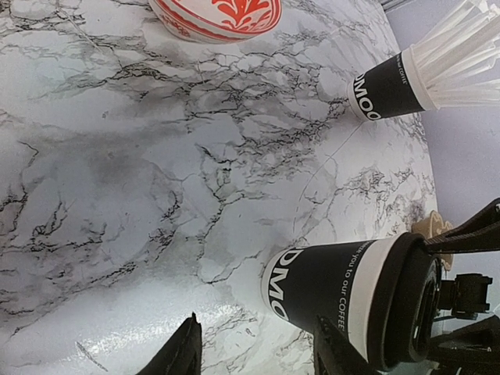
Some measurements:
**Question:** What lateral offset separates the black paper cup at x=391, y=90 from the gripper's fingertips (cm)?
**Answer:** 16.2cm right.

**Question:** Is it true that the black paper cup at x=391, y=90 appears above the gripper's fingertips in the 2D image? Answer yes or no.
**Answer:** Yes.

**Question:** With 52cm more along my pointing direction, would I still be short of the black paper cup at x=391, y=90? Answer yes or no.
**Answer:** No.

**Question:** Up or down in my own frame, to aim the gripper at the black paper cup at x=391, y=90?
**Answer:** Up.

